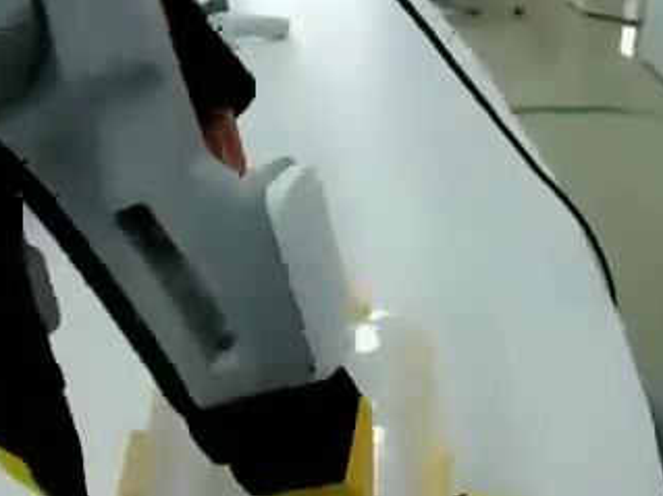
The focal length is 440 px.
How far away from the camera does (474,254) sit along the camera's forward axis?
10.93 inches

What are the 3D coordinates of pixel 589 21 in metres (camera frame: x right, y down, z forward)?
(1.947, -1.753, 2.586)

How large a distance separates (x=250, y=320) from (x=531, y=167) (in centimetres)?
31.0

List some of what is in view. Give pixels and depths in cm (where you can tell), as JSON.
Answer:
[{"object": "black cable", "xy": [518, 146]}, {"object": "white worktop", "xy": [456, 214], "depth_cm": 30.3}]

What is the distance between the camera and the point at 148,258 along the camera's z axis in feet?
0.196

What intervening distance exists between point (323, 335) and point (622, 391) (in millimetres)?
222

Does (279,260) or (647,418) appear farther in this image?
(647,418)

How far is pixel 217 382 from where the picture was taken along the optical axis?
68 millimetres

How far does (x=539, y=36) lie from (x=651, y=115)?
961 millimetres

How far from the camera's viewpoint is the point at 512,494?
0.577 ft

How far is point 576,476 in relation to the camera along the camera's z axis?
17.5 centimetres

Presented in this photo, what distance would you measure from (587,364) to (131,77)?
0.828ft

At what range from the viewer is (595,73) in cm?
201.8

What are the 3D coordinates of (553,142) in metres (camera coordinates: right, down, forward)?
(0.918, -0.456, 1.626)

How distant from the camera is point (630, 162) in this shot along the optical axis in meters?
1.512

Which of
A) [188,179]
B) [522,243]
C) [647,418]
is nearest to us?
[188,179]

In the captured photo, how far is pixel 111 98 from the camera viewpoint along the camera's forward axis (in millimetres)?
50

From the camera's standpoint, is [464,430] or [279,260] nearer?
[279,260]
